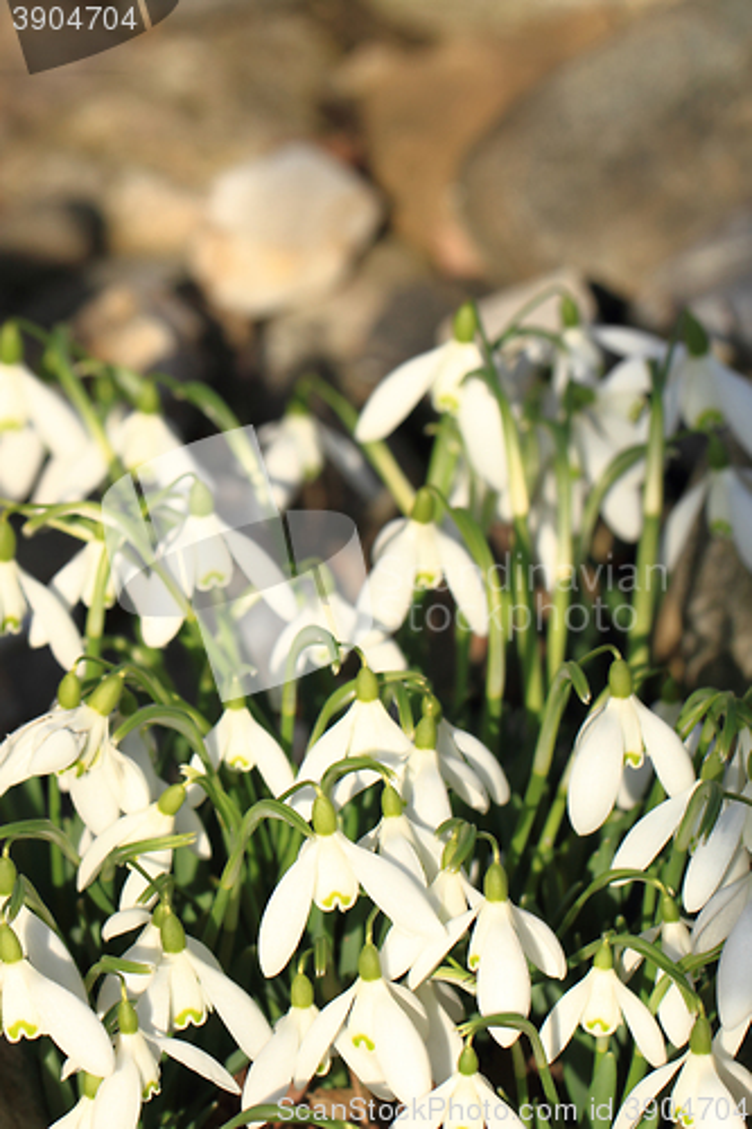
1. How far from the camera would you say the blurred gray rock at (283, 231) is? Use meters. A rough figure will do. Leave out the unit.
0.77
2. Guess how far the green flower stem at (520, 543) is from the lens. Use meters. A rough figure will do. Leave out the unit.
0.35
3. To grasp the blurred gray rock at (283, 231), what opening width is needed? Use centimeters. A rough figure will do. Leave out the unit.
8
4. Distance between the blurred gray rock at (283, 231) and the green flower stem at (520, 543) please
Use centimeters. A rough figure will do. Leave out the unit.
46
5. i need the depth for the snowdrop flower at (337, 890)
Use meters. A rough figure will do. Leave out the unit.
0.27
